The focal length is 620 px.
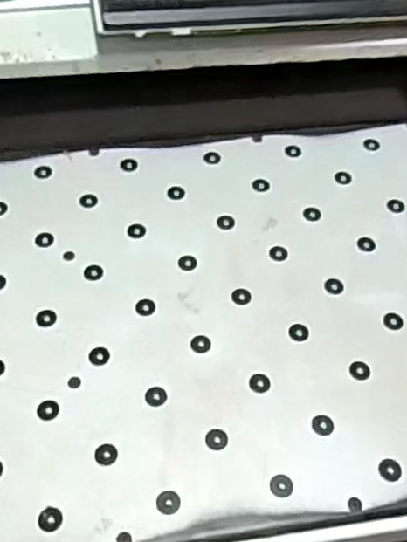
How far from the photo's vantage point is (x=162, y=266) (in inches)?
26.24

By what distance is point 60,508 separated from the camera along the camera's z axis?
516 millimetres

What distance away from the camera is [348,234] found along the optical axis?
700 mm

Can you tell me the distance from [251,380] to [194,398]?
0.193 feet

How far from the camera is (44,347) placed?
0.609 meters

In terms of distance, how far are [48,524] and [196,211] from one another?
36.8 cm

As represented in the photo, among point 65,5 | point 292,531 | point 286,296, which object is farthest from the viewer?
point 65,5

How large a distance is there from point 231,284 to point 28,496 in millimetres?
287

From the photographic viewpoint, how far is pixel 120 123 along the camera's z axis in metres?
1.136

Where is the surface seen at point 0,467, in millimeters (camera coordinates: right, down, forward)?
(-180, 174, 540)

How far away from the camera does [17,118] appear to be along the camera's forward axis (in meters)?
1.135

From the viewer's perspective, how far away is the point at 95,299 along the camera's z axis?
2.110ft

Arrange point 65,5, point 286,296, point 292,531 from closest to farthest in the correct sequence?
point 292,531
point 286,296
point 65,5

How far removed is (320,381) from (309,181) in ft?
0.868

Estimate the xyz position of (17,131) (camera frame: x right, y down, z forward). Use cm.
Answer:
(-33.8, -25.2, 115.1)

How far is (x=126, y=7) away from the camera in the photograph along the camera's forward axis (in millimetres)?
649

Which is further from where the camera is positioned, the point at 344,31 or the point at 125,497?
the point at 344,31

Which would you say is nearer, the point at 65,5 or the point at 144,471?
the point at 144,471

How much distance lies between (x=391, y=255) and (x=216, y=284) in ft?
0.655

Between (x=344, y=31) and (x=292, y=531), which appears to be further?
(x=344, y=31)

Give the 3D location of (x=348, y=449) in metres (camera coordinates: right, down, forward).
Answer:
(0.133, 0.164, 0.555)

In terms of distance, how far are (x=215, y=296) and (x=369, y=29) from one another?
0.342 meters

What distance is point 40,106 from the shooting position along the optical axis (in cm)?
112.2
